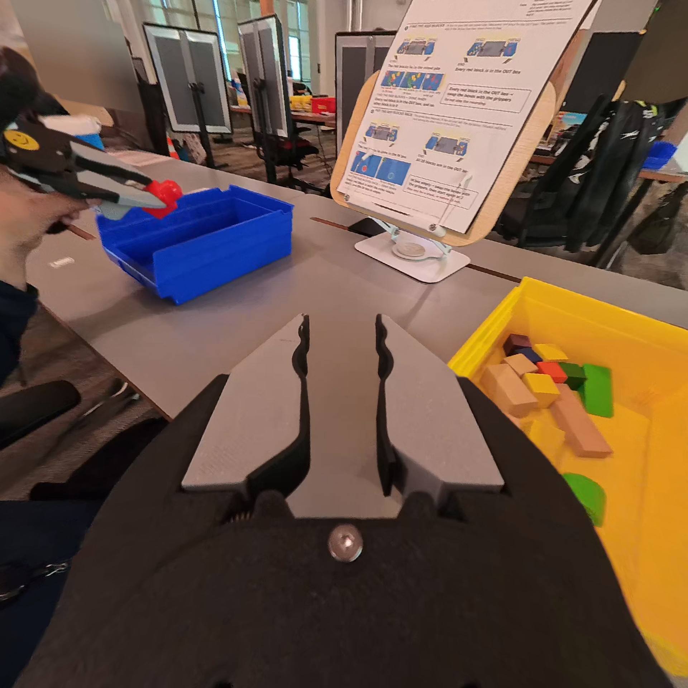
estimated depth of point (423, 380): 0.092 m
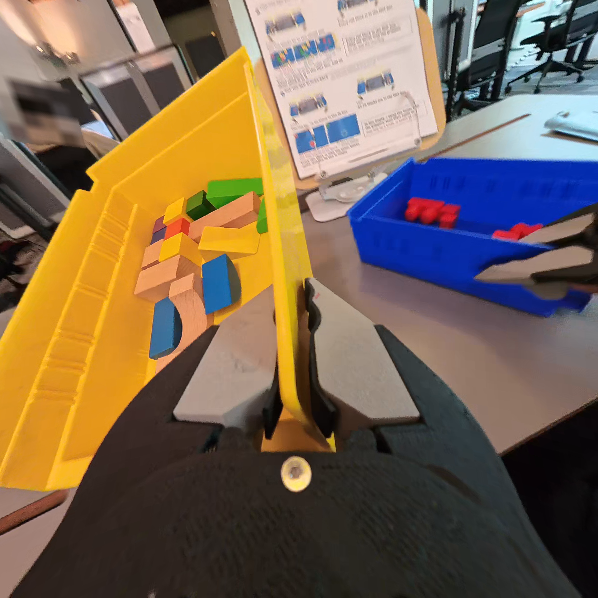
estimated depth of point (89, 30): 4.519 m
